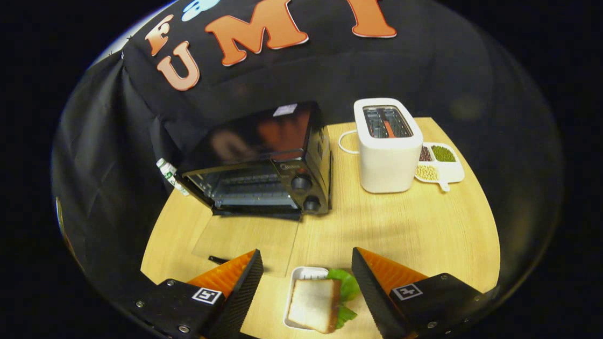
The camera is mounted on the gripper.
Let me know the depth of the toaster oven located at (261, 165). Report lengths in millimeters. 271 mm
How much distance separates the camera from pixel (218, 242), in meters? 0.386 m
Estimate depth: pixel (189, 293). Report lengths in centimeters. 5.4 cm
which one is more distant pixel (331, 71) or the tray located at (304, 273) pixel (331, 71)
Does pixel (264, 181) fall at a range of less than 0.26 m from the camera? no
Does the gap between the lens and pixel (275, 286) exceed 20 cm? yes
